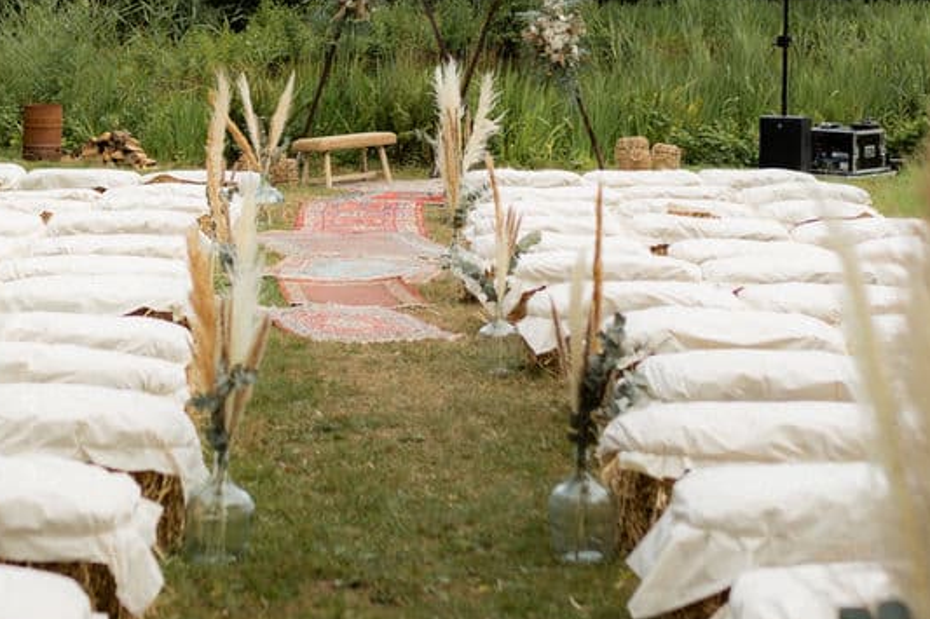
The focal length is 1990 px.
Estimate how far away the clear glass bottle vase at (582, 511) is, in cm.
605.9
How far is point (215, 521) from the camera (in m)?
6.047
